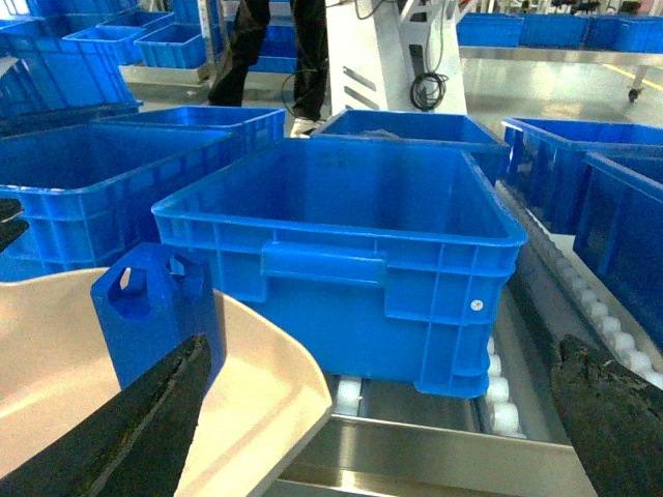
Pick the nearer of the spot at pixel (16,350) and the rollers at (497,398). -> spot at pixel (16,350)
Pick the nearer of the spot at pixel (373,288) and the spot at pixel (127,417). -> spot at pixel (127,417)
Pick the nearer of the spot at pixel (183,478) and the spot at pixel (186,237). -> spot at pixel (183,478)
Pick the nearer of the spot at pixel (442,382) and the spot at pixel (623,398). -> spot at pixel (623,398)
